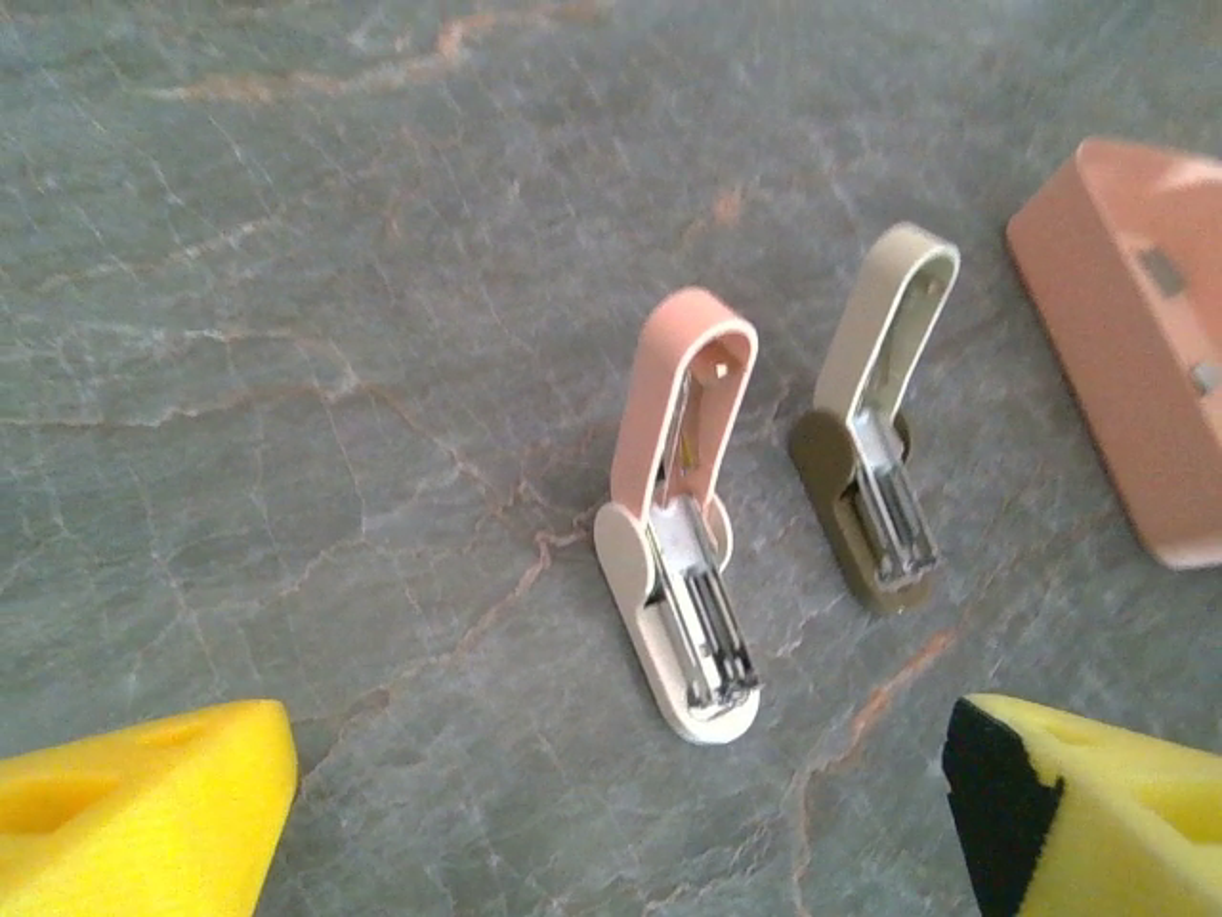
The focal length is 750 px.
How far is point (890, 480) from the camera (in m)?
0.226
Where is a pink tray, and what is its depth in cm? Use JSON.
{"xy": [1117, 383], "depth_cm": 29.0}
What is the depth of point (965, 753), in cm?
8.8
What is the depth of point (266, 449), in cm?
18.3
